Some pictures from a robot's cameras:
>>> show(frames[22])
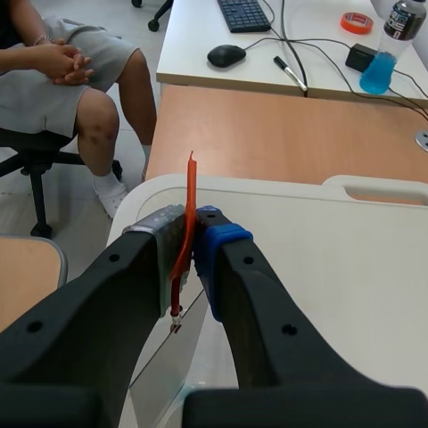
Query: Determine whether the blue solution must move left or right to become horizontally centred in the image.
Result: left
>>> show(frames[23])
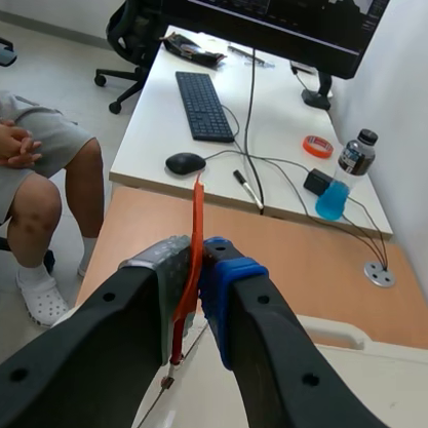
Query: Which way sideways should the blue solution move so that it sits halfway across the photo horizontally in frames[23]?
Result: left
